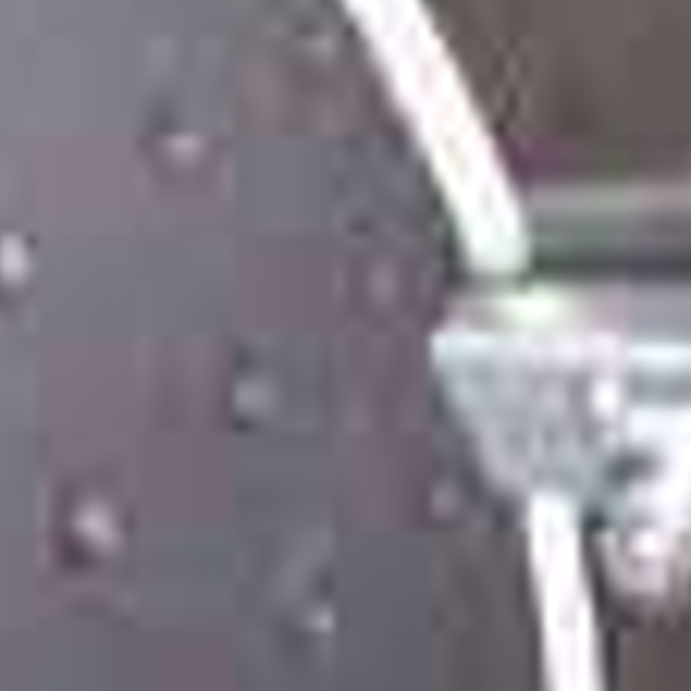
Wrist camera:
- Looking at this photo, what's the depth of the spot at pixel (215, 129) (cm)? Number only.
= 15.4
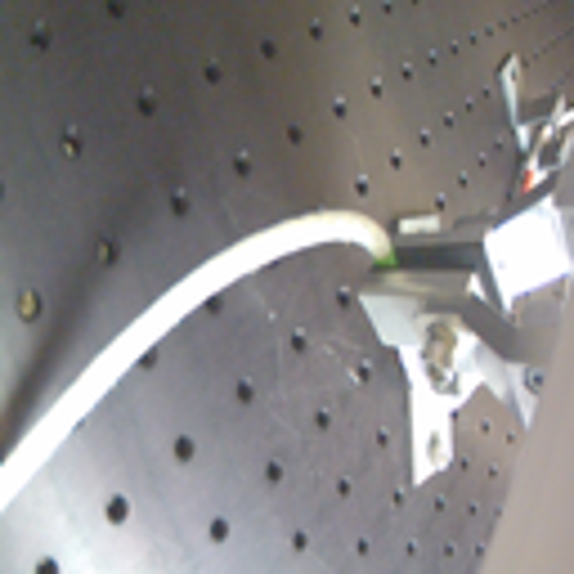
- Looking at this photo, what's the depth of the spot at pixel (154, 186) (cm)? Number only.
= 13.2
